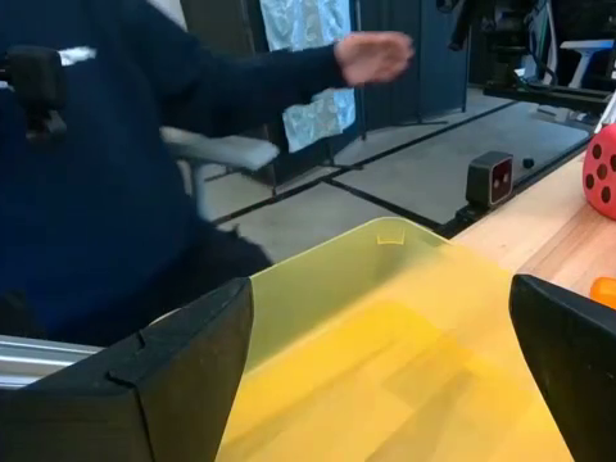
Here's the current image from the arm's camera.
- What's the planar correction from the current tool axis to the yellow bin seen at (367, 335)?
- 0.0 cm left / 11.5 cm down.
- How far ahead, along the approach direction, is the yellow bin seen at (367, 335) from the gripper fingers?
- 15.0 cm.
